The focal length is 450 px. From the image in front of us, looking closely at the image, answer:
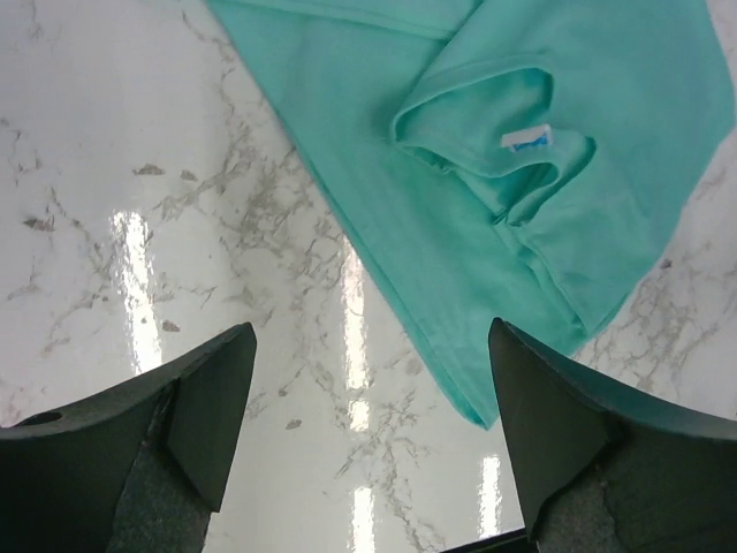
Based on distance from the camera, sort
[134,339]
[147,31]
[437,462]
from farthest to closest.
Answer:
1. [437,462]
2. [134,339]
3. [147,31]

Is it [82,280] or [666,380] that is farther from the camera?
[666,380]

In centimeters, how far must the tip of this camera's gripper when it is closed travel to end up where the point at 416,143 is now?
15.9

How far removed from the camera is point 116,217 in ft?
0.819

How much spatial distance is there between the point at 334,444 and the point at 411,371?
0.246 feet

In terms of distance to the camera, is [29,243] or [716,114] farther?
[716,114]

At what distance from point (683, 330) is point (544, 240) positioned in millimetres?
201

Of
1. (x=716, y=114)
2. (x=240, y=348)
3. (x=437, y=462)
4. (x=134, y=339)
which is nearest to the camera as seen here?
(x=240, y=348)

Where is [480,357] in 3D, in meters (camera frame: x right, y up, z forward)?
(0.080, -0.060, 0.342)

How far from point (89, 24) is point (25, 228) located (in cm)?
11.1

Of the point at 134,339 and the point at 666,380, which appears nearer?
the point at 134,339

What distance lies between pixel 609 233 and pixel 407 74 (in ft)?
0.627

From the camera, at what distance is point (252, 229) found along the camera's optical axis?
10.79 inches

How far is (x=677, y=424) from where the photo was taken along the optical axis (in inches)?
2.64

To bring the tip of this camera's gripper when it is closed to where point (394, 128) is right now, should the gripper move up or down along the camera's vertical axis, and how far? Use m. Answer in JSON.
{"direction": "up", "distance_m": 0.109}

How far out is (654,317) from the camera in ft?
1.301

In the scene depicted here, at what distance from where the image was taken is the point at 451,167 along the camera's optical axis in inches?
11.58

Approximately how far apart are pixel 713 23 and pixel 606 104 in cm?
12.4

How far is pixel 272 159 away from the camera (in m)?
0.270

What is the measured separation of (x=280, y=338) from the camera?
292 millimetres

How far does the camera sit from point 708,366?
0.433 m

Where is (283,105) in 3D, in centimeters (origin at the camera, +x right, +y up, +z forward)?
(-5.3, 10.2, 26.4)

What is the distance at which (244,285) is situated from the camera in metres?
0.279

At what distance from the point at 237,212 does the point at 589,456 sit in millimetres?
236

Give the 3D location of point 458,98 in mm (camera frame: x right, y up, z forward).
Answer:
(53, 114, 285)

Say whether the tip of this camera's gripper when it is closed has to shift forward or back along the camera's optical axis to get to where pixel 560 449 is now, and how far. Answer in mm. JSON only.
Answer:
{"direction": "back", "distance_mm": 57}

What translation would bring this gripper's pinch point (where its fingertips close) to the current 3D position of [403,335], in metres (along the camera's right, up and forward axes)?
(0.022, -0.022, 0.172)
